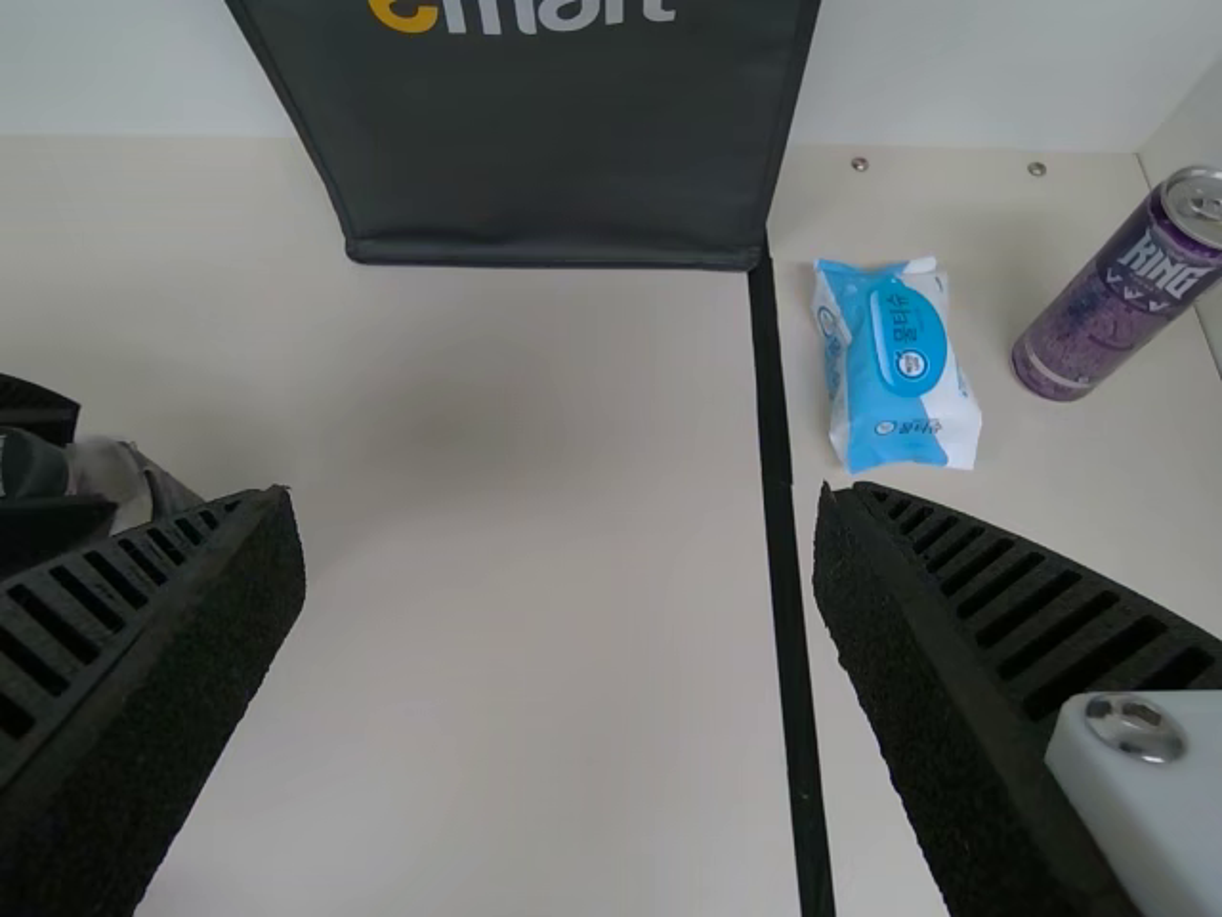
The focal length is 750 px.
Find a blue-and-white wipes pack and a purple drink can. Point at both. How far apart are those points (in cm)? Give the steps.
Blue-and-white wipes pack: pixel (905, 405), depth: about 44.2 cm
Purple drink can: pixel (1159, 258), depth: about 38.0 cm
Difference across the image: about 12.9 cm
Depth difference = 44.2 - 38.0 = 6.2 cm
Distance = sqrt(difference across the image^2 + depth difference^2) = sqrt(12.9^2 + 6.2^2) = 14.3 cm
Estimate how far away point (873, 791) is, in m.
0.396
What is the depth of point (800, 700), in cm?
41.6
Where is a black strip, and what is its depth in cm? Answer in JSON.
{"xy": [766, 335], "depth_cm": 51.6}
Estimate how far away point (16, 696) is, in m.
0.069
